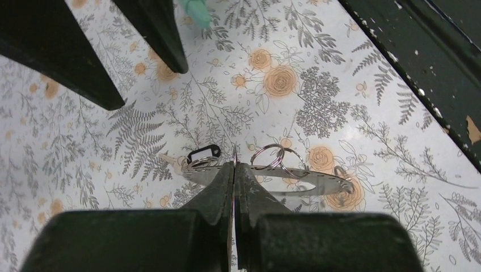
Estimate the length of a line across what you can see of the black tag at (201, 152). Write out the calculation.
Real size: about 4.6 cm
Endpoints: (187, 156), (220, 149)
Apparent size = sqrt((220 - 187)^2 + (156 - 149)^2) = 34 px
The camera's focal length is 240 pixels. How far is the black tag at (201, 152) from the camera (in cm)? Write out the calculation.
Distance = focal length * real size / apparent size = 240 * 4.6 / 34 = 32.5 cm
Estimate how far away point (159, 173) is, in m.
0.34
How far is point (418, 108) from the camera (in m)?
0.24
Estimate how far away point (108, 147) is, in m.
0.38
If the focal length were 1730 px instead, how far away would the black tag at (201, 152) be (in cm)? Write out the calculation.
Distance = focal length * real size / apparent size = 1730 * 4.6 / 34 = 234.1 cm
